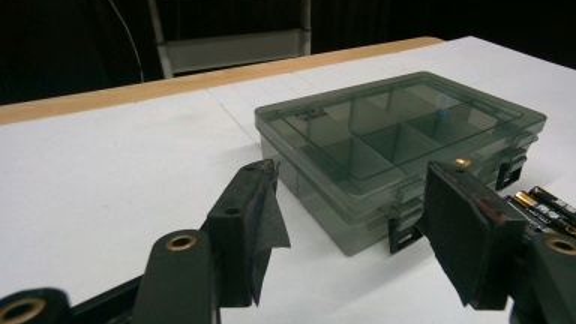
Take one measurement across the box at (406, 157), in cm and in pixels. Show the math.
Physical size ≈ 20.8 cm
Edges: (286, 185), (541, 128)
Size in the image = sqrt((541 - 286)^2 + (185 - 128)^2) = 261 px
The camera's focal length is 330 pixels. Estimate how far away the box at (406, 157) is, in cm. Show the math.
Depth = focal length * physical size / size in the image = 330 * 20.8 / 261 = 26.3 cm
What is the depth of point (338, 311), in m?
0.17
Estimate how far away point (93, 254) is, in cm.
19.7
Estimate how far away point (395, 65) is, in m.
0.50
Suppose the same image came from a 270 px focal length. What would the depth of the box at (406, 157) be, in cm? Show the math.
Depth = focal length * physical size / size in the image = 270 * 20.8 / 261 = 21.5 cm
